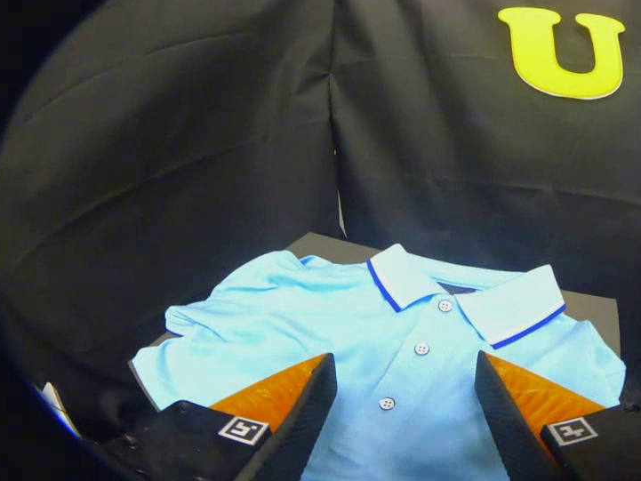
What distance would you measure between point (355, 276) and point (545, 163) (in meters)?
0.614

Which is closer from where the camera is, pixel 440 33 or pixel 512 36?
pixel 512 36

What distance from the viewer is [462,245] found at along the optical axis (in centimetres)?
77.3

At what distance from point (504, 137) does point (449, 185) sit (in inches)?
8.47

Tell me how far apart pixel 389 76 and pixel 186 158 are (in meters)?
0.554

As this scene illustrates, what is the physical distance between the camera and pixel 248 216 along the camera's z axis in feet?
2.483

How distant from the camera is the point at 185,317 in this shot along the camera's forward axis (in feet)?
0.814

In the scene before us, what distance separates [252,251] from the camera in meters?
0.798

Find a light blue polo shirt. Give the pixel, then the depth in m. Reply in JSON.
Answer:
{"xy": [371, 357], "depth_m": 0.173}

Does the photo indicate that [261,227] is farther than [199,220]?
Yes

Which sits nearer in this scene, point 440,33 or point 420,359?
point 420,359

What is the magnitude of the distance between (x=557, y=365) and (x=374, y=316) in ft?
0.440

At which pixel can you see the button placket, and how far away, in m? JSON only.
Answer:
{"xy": [419, 348], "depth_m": 0.164}

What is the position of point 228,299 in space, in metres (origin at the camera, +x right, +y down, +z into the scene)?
(-0.091, 0.062, 0.266)

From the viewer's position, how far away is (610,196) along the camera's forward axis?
416mm

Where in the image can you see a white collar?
(460, 294)

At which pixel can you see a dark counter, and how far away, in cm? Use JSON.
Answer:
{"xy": [592, 308], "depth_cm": 17.0}

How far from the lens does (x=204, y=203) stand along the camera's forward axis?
68.9cm

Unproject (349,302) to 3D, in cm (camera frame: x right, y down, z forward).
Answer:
(2.2, 5.6, 22.5)

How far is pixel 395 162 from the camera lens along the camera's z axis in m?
0.759

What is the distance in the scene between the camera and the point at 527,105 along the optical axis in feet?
1.594
